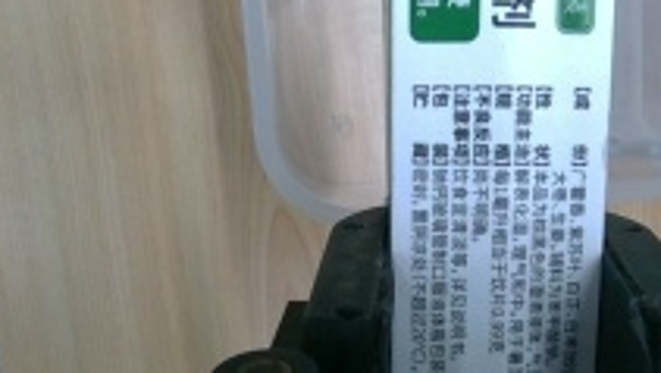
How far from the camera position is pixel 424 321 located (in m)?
0.091

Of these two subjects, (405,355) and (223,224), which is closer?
(405,355)

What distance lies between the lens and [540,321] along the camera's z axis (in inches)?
3.50

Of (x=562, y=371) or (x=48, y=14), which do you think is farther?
(x=48, y=14)

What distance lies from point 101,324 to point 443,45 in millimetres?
278

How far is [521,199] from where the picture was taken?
8.8 cm

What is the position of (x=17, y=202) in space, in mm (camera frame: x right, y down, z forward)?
(-136, 7, 320)

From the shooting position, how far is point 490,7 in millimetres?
86

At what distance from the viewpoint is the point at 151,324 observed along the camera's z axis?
32.7 centimetres

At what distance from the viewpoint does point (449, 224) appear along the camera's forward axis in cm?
8.9

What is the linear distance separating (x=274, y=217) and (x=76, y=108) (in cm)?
9.8

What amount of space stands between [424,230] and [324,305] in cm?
2.0

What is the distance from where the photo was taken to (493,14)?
0.281 feet

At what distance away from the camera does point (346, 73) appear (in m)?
0.323

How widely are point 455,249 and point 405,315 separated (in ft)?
0.037

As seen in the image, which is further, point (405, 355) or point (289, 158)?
point (289, 158)

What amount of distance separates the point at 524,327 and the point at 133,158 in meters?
0.260

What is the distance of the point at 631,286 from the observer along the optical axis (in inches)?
3.11

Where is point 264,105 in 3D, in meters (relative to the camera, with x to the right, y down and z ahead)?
(-0.029, -0.037, 0.323)

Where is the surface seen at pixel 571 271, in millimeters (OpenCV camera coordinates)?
(32, 11, 88)

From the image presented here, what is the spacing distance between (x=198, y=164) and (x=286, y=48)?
0.219 ft
